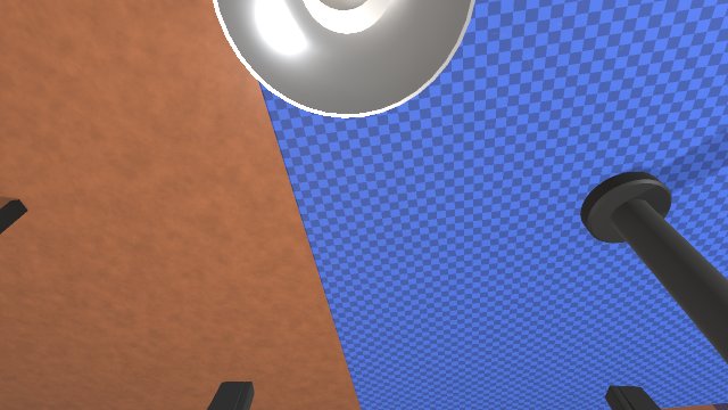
Q: In terms of depth, which comes first from the camera: pixel column 347, row 170 or pixel column 107, row 48? Reply in plain English.
A: Should be pixel column 347, row 170.
Q: Depth to pixel column 1, row 129, please. Reply in plain English.
A: It's roughly 1.163 m from the lens.
Q: camera to pixel column 152, row 73 distance pls
Reply in plain English.
A: Approximately 1.071 m.
Q: What is the depth value of pixel column 94, row 101? Reply in plain English.
A: 1.117 m from the camera.
Q: From this vantage point, how far off is pixel column 8, row 37? Reply in plain English.
A: I'd say 1.014 m.
Q: Let me know whether pixel column 0, row 119 is farther from the camera than 2 m. True or false?
A: False
Q: What distance separates pixel column 347, row 170 from pixel column 152, row 73? Reply in plain English.
A: Best guess: 0.919 m.
